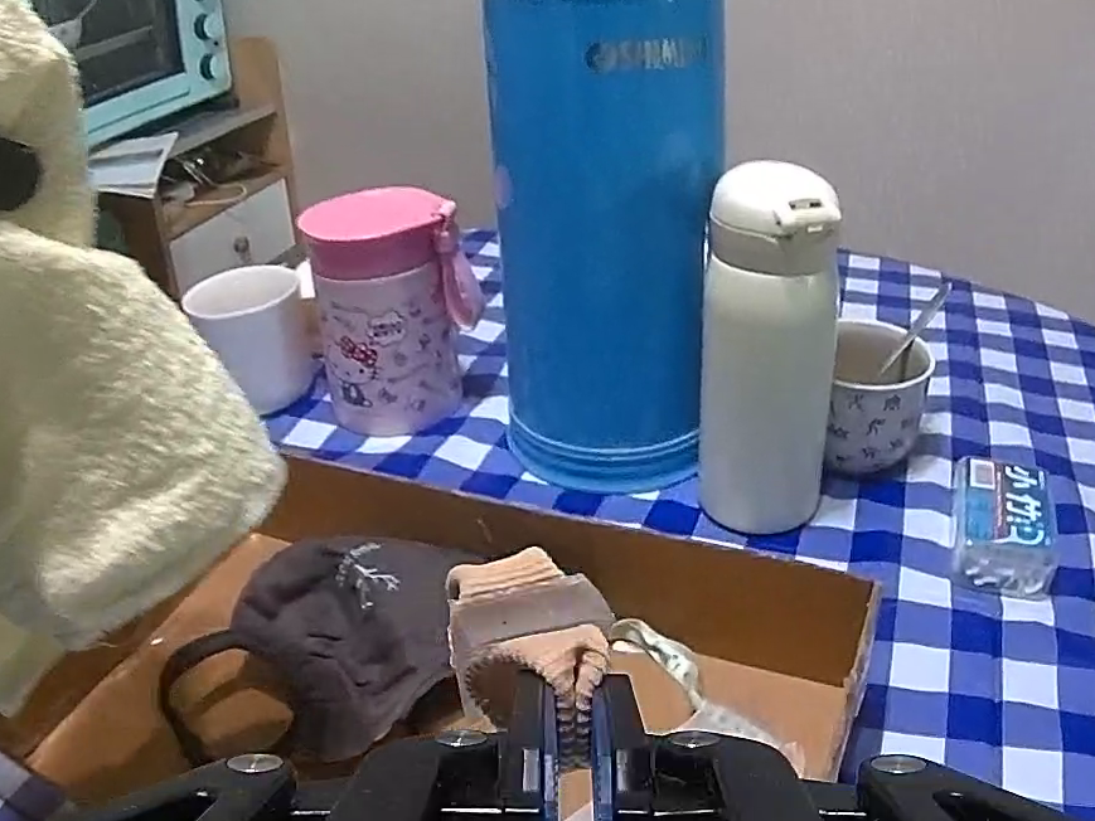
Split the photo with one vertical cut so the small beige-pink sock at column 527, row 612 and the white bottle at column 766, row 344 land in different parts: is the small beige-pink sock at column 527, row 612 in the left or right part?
Left
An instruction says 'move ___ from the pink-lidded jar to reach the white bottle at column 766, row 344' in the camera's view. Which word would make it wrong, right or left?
Left
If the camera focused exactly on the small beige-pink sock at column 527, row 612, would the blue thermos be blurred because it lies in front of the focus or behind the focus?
Behind the focus
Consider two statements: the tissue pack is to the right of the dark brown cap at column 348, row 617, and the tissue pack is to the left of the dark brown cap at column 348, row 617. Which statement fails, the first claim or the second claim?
The second claim
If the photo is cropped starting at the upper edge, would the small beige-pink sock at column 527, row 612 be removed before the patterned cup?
No
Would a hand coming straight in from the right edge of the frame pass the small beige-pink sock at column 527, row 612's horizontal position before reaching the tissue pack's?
No
